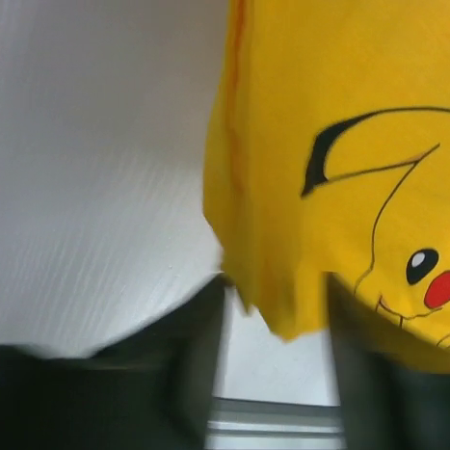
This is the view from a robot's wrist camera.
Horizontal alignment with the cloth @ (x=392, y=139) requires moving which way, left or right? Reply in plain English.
Right for the cloth @ (x=392, y=139).
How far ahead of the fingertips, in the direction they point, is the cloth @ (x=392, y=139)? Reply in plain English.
Estimated 83 millimeters.
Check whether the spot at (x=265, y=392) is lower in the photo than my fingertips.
Yes.
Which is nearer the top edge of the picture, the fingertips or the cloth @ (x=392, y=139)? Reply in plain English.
The cloth @ (x=392, y=139) is closer to the top edge than the fingertips.
